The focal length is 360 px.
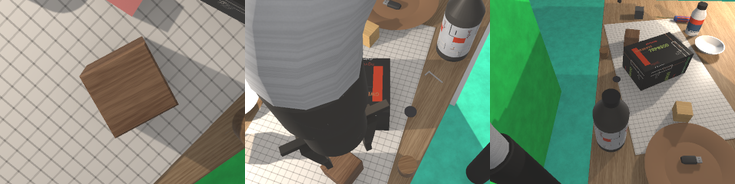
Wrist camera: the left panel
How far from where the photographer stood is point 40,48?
0.27 metres

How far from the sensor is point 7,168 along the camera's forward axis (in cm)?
29.3

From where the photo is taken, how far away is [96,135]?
286mm

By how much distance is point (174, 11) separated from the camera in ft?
0.86

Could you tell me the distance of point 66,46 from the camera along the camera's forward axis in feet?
0.89

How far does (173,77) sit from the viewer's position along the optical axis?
0.903ft

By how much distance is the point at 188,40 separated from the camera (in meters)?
0.27

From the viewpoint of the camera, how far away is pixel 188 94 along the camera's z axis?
278mm
